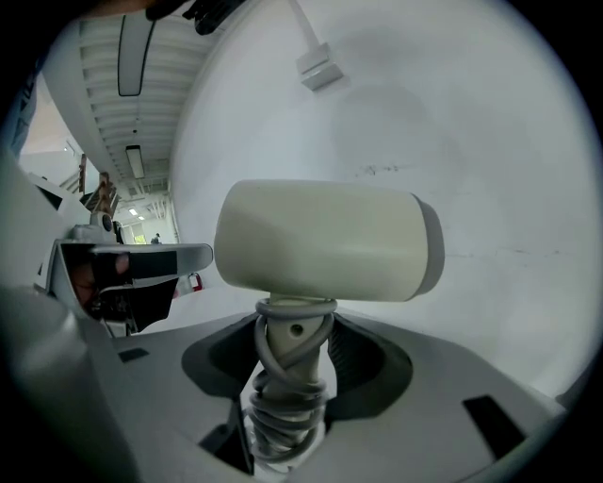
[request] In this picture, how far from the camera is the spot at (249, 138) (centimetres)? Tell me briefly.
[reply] Looking through the camera, the spot at (249, 138) is about 39.4 cm away.
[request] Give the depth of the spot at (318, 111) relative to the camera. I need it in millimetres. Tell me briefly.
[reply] From the lens, the spot at (318, 111) is about 242 mm away.
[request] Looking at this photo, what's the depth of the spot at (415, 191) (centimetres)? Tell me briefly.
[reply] The spot at (415, 191) has a depth from the camera of 18.6 cm.
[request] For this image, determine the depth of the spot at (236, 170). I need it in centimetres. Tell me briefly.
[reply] The range from the camera to the spot at (236, 170) is 47.8 cm.
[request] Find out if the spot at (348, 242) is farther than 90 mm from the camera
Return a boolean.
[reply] false
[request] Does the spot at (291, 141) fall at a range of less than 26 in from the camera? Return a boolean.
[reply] true
